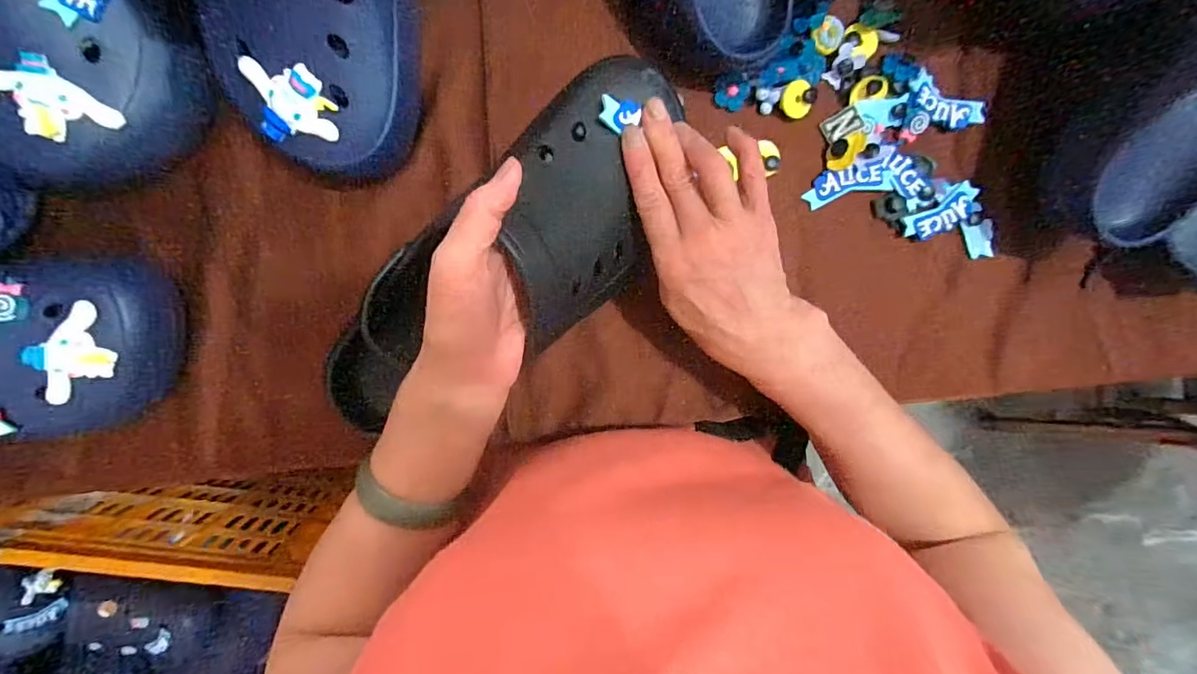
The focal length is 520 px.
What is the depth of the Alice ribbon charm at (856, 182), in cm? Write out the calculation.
Edge pixels: (803, 193), (905, 167)
Actual size ≈ 7.3 cm
Size in the image = √((905 − 803)² + (193 − 167)²) = 105 px
Depth = focal length × actual size / size in the image = 520 × 7.3 / 105 = 36.2 cm
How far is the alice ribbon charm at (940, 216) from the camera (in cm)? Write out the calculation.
Edge pixels: (905, 237), (974, 187)
Actual size ≈ 6.1 cm
Size in the image = √((974 − 905)² + (237 − 187)²) = 85 px
Depth = focal length × actual size / size in the image = 520 × 6.1 / 85 = 37.3 cm
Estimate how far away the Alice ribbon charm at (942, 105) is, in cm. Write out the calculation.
Edge pixels: (910, 82), (983, 123)
Actual size ≈ 5.8 cm
Size in the image = √((983 − 910)² + (123 − 82)²) = 84 px
Depth = focal length × actual size / size in the image = 520 × 5.8 / 84 = 35.9 cm
